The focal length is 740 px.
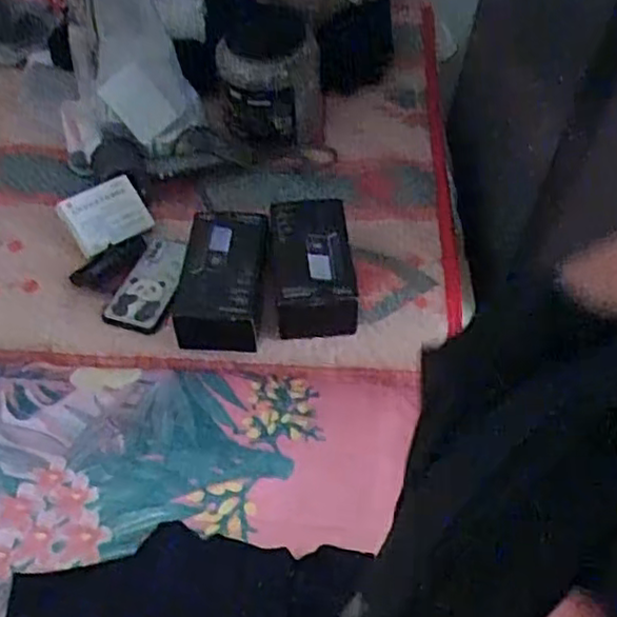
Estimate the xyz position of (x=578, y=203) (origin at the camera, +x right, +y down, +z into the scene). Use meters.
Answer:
(0.268, -0.104, 0.734)

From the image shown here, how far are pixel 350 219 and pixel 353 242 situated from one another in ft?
0.139

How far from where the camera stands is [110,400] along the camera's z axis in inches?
33.49

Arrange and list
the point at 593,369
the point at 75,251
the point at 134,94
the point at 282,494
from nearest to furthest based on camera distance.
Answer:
1. the point at 593,369
2. the point at 282,494
3. the point at 75,251
4. the point at 134,94

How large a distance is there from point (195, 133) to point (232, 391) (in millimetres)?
460

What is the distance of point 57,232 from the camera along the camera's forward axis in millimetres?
1014

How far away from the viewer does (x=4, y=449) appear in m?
0.805

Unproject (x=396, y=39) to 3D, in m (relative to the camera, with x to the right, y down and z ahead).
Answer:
(0.158, -0.485, 1.334)

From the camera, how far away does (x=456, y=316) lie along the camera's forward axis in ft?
2.968

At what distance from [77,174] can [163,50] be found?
23.1 centimetres

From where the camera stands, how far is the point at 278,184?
1170 millimetres

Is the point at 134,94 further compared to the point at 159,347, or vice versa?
the point at 134,94

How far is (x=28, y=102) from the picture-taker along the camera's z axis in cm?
122.9

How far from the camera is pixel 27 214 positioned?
1.043 metres

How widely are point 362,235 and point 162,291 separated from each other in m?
0.289

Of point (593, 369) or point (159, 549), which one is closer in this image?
point (593, 369)

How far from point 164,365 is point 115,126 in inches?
16.63

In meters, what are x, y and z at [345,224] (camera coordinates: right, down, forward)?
(0.052, -0.116, 1.023)

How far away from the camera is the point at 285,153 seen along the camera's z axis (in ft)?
3.767

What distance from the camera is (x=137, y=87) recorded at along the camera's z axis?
1109 mm

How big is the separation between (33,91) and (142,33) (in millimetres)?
246

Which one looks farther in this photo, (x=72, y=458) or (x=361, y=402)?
(x=361, y=402)

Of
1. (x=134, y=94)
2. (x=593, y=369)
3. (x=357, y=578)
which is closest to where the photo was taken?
(x=593, y=369)
